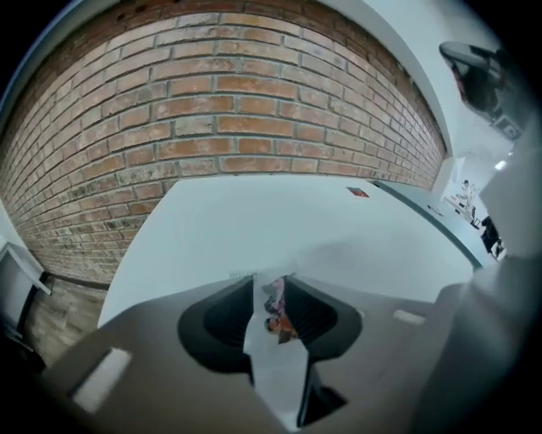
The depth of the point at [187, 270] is 12 cm.
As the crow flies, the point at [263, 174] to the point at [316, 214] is 25 cm.
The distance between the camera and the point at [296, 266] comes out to 14 cm.
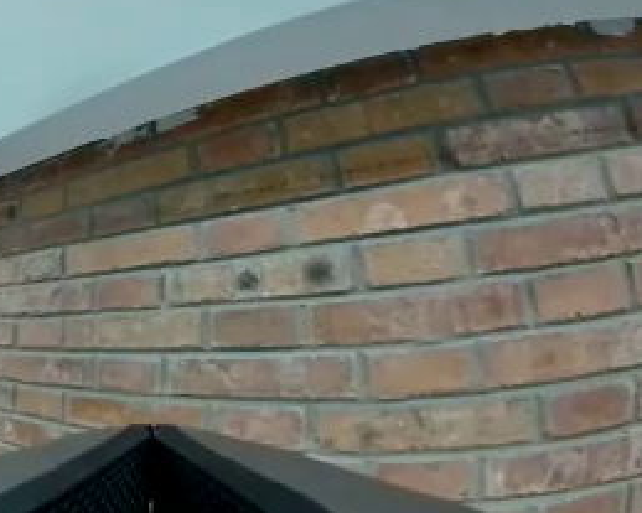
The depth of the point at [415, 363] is 42 cm.
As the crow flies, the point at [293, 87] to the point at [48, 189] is 43 cm.
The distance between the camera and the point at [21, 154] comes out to 42 cm.
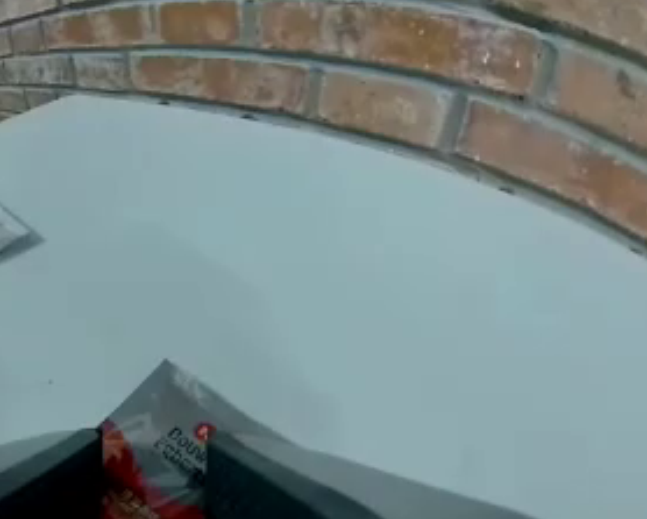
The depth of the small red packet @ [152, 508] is 8 cm.
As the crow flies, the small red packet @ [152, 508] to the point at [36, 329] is 10 cm.
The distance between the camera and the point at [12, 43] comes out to 39 cm.
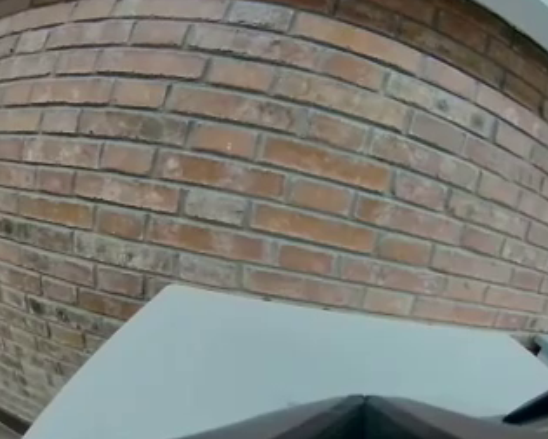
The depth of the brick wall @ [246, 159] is 48 cm.
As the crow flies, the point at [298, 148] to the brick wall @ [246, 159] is 9 cm.
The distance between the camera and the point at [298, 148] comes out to 46 cm.
